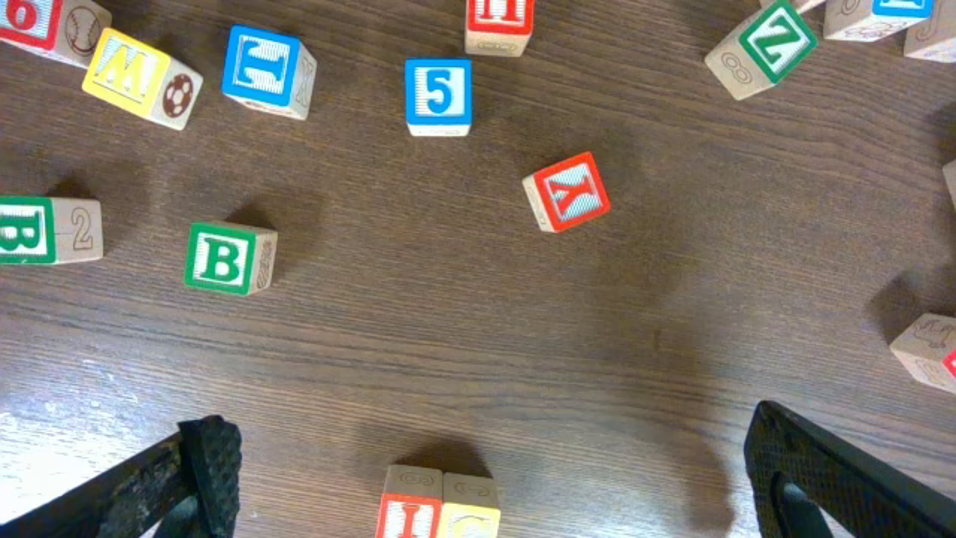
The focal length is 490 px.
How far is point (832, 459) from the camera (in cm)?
6.8
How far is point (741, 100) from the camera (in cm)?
25.9
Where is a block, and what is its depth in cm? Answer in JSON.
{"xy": [566, 192], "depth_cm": 22.8}
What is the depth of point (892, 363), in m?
0.282
